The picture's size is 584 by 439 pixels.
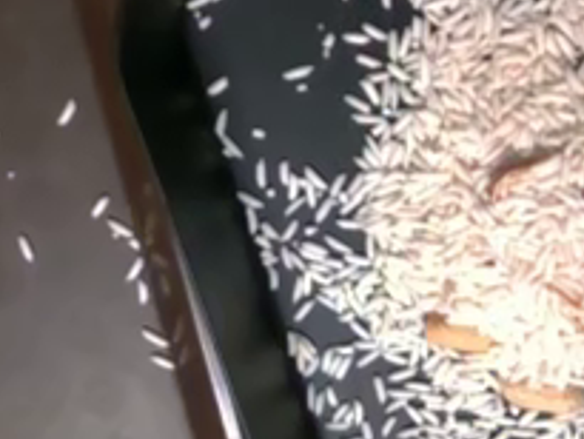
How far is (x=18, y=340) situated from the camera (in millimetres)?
228

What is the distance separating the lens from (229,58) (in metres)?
0.210

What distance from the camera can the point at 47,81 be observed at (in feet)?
0.692

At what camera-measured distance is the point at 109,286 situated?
225mm

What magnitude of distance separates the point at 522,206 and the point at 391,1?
5.3 cm

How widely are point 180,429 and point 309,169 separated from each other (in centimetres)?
7.5

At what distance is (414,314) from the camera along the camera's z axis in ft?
0.743

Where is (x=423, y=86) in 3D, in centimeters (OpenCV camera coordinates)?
(2.8, -2.9, 21.2)

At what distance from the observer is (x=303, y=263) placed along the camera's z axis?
22.4cm

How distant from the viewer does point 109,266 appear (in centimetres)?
22.3

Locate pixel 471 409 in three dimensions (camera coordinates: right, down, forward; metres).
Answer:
(0.042, 0.046, 0.234)

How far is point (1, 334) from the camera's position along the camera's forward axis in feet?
0.747

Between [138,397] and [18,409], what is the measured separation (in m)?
0.032

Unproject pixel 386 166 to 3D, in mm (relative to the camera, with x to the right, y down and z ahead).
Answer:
(20, -12, 217)

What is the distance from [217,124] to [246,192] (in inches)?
0.69

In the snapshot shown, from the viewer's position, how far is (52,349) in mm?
229

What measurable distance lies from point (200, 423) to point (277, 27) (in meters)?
0.100
